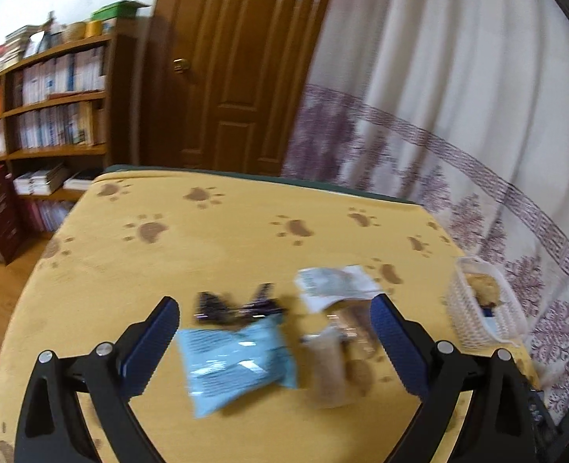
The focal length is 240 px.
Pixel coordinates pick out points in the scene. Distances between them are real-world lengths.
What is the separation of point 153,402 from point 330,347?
0.575ft

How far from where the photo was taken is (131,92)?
0.862 meters

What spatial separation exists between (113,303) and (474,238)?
668mm

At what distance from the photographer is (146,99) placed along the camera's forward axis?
933 millimetres

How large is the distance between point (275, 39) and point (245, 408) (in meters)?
1.281

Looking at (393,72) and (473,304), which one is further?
(393,72)

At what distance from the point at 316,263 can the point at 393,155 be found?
59.1 cm

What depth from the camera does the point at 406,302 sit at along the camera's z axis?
315 millimetres

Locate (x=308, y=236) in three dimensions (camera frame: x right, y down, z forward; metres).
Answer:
(0.037, 0.008, 0.381)

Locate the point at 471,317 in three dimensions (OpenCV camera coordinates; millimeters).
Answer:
(255, 116, 239)

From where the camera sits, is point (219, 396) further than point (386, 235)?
No

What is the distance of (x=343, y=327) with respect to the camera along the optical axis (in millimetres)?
242

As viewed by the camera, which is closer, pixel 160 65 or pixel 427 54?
pixel 427 54

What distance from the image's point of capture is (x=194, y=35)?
79.2 cm

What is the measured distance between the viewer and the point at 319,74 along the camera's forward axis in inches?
31.60

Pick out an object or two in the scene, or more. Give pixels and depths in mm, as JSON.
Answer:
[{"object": "small dark purple wrapper", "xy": [260, 308], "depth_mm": 228}, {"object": "light blue packet", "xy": [238, 361], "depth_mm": 171}]

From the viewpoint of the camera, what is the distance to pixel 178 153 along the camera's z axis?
45.44 inches

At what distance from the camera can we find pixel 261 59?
93.9 centimetres
